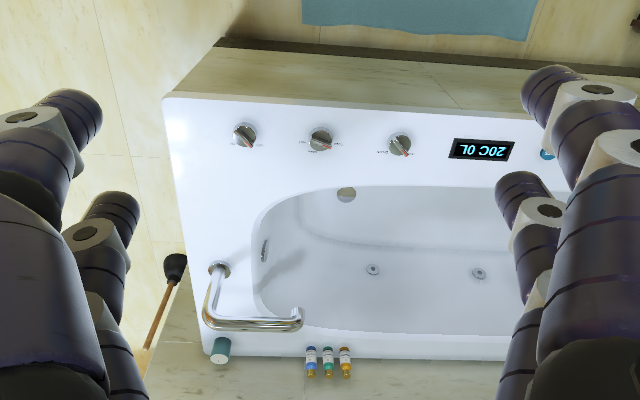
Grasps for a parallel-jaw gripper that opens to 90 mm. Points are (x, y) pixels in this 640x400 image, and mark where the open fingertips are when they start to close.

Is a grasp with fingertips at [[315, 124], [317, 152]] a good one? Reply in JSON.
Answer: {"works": true}

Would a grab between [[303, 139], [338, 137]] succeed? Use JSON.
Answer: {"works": true}

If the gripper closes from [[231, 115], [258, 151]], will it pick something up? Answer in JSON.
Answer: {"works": true}

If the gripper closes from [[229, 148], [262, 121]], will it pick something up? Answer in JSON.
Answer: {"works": true}

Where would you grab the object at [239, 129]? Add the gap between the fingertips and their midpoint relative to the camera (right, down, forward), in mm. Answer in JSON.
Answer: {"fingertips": [[227, 127], [262, 140]], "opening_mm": 68, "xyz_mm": [-142, -125, 704]}

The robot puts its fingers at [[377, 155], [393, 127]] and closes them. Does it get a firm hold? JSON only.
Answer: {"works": false, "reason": "slips"}

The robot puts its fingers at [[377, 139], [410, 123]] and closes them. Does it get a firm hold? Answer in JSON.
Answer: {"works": false, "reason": "slips"}

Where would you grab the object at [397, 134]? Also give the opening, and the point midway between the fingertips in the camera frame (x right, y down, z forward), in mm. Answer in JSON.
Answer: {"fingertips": [[382, 150], [415, 135]], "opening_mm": 69, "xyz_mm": [155, -111, 724]}

